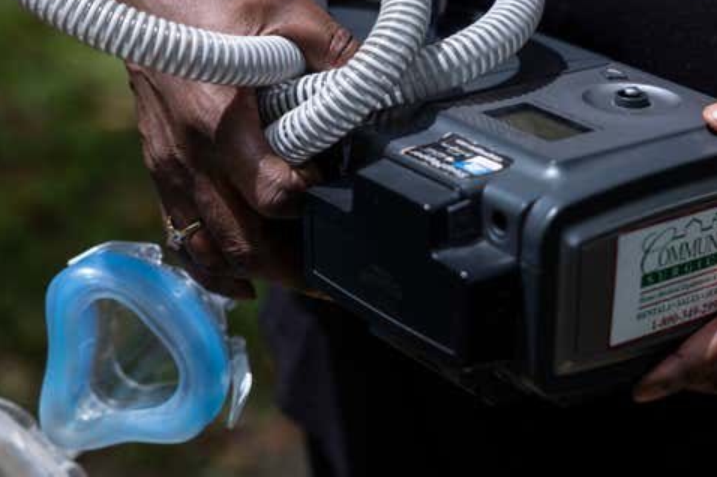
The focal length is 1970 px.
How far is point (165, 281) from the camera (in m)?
0.882
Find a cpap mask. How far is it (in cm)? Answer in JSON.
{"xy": [137, 351], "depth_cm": 92.8}
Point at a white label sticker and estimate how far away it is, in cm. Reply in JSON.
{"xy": [687, 266], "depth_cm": 78.3}
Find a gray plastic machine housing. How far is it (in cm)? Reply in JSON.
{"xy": [539, 218], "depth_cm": 73.9}
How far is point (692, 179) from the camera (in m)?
0.769
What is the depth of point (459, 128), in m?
0.794
